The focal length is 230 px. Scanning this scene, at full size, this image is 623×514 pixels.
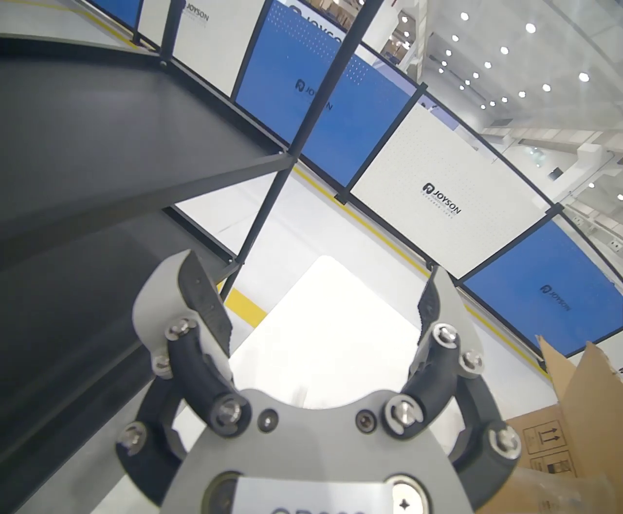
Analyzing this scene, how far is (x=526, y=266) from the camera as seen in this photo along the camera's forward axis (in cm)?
215.4

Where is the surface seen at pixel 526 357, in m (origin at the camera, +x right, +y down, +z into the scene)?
(2.316, 1.114, 2.428)

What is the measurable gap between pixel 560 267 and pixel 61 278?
10.569ft

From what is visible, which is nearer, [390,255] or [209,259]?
[209,259]

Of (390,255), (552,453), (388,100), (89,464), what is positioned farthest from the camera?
(390,255)

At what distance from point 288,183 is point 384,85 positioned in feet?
3.630

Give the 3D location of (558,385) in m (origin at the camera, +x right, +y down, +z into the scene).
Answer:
(0.334, 0.179, 0.291)

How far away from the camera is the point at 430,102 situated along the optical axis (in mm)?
1806

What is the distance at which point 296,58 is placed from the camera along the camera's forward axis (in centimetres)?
190.5

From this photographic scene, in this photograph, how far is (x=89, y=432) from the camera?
1.756 ft

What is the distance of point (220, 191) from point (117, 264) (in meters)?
1.102

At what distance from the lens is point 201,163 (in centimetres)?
31.0

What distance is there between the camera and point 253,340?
0.296m

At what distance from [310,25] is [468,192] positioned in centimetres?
192.5

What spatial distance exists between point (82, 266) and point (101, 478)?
0.564m

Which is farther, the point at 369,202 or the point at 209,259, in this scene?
the point at 369,202

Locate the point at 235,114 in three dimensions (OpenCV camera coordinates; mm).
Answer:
(-165, -287, 456)

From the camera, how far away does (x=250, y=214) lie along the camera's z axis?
1511 mm

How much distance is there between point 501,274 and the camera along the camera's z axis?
2.284 metres

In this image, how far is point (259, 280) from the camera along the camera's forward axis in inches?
47.72

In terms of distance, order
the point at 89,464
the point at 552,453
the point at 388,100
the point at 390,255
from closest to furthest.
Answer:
the point at 552,453 < the point at 89,464 < the point at 388,100 < the point at 390,255

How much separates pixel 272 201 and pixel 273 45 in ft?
7.145

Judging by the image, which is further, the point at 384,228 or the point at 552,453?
the point at 384,228
